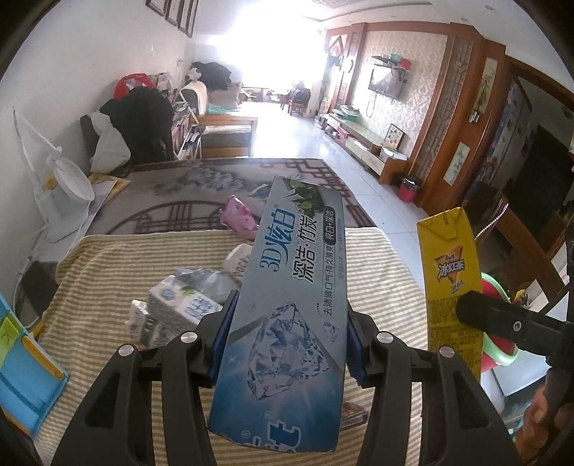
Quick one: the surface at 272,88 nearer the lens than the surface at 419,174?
nope
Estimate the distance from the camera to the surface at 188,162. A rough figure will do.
61 cm
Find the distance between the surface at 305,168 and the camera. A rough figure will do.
68 cm
